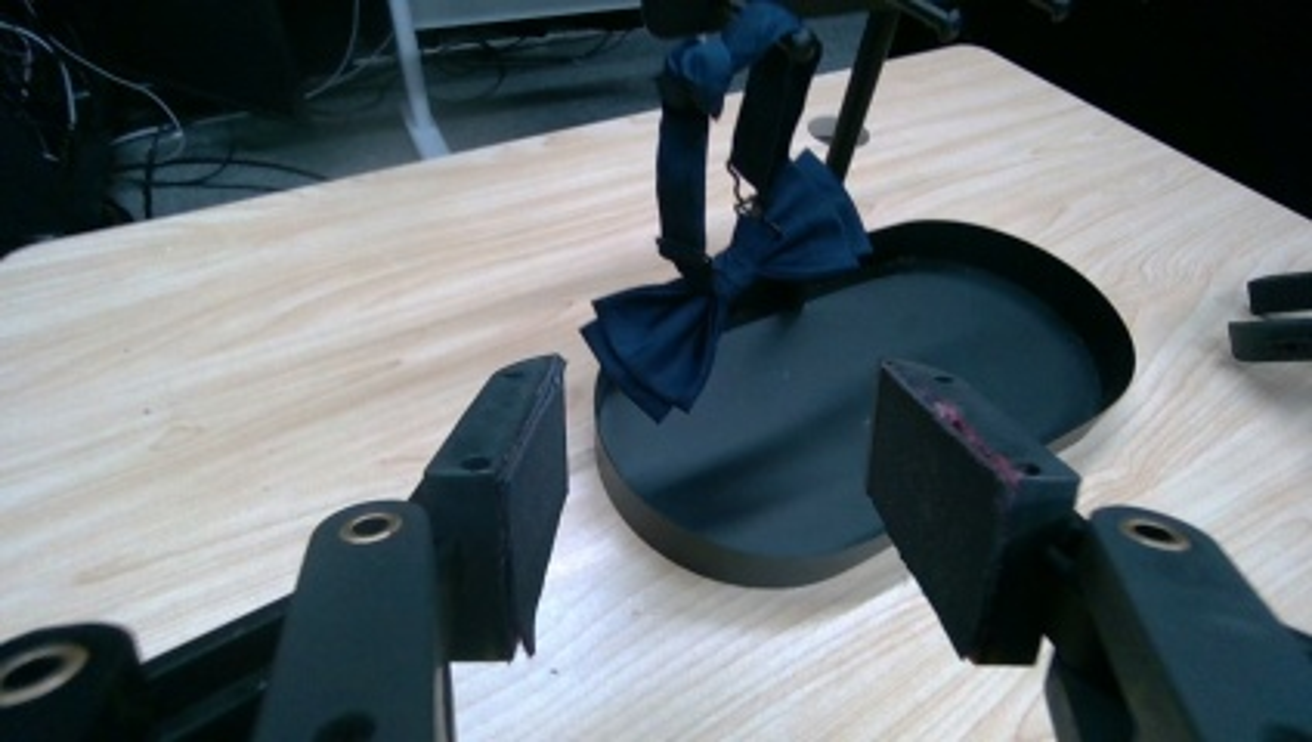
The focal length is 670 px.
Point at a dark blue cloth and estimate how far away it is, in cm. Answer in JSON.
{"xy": [654, 332], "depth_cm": 25.7}
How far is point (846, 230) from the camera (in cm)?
26.2
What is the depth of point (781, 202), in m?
0.254
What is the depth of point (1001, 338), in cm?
38.1
